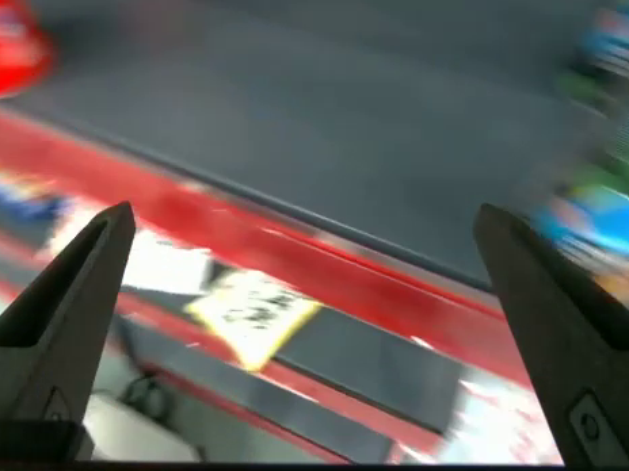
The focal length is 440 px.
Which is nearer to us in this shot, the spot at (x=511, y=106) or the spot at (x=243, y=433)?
spot at (x=511, y=106)
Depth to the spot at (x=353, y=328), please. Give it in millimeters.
617
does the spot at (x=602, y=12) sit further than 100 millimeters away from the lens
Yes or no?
Yes.
